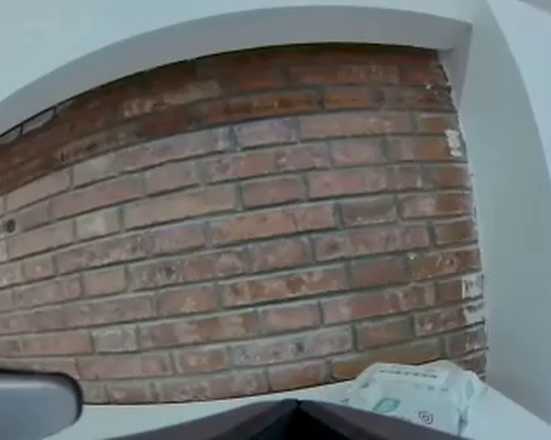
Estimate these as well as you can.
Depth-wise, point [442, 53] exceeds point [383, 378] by 22.1 cm.
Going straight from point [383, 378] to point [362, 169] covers 36.1 cm.
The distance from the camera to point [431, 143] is 48.6 cm.
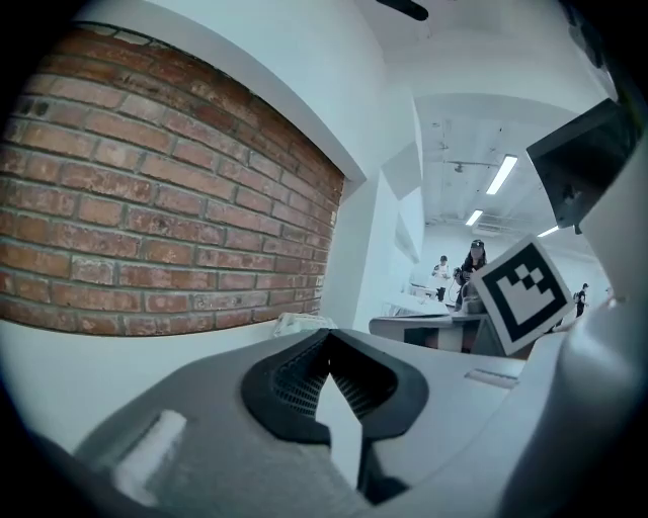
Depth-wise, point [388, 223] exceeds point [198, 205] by 49.9 cm.
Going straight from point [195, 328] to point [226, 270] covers 17.6 cm.
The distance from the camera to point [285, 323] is 38.3 cm.
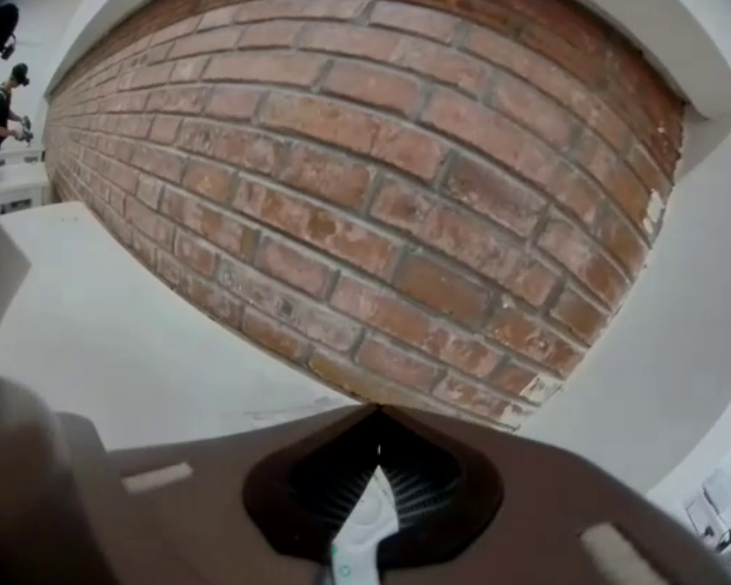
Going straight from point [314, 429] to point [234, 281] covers 28.0 cm.
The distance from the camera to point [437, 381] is 26.3 cm.
